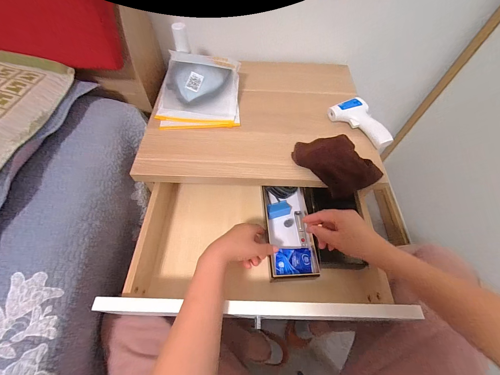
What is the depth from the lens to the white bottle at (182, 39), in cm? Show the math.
Opposite edges: (177, 22), (183, 52)
True size across the line of sight ≈ 7.1 cm
Size in pixels = √((183 - 177)² + (52 - 22)²) = 31 px
Focal length ≈ 230 px
Distance = focal length × true size / size in pixels = 230 × 7.1 / 31 = 52.7 cm
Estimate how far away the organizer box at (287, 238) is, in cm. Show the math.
Opposite edges: (286, 187), (296, 277)
True size across the line of sight ≈ 19.1 cm
Size in pixels = √((296 - 286)² + (277 - 187)²) = 91 px
Distance = focal length × true size / size in pixels = 230 × 19.1 / 91 = 48.3 cm
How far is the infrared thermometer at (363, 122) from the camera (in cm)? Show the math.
Opposite edges: (332, 105), (391, 142)
True size across the line of sight ≈ 15.2 cm
Size in pixels = √((391 - 332)² + (142 - 105)²) = 70 px
Distance = focal length × true size / size in pixels = 230 × 15.2 / 70 = 49.9 cm
